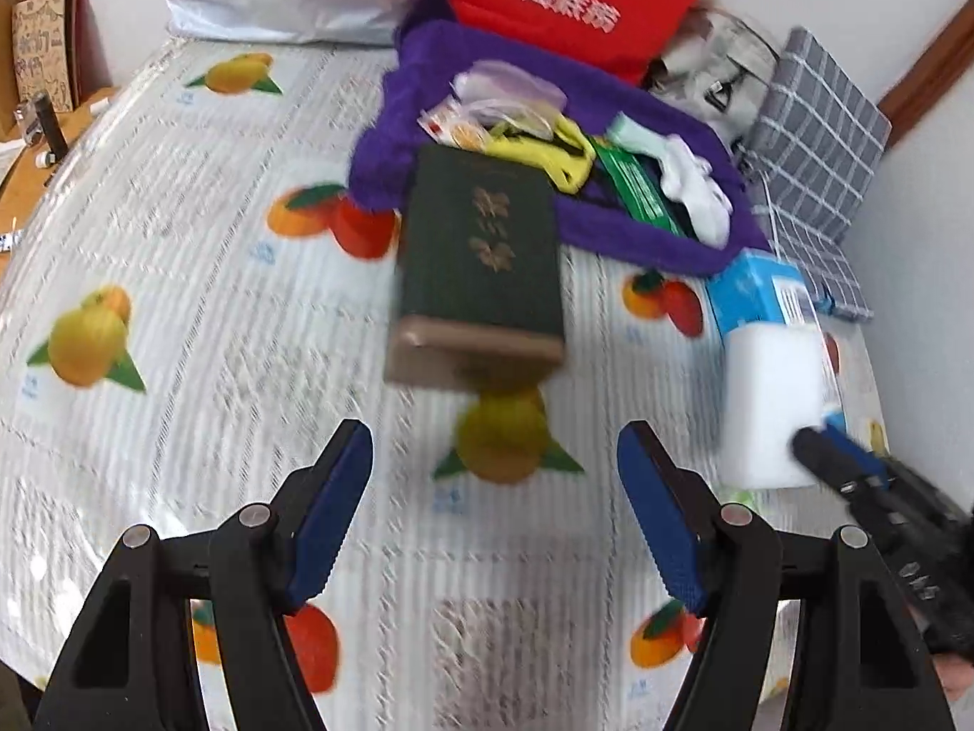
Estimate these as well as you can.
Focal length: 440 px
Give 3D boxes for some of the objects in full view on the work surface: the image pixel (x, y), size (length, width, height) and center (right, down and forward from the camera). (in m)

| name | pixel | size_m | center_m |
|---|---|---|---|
| dark green box | [478, 306] | [0.115, 0.076, 0.063] | [-0.011, -0.046, 0.227] |

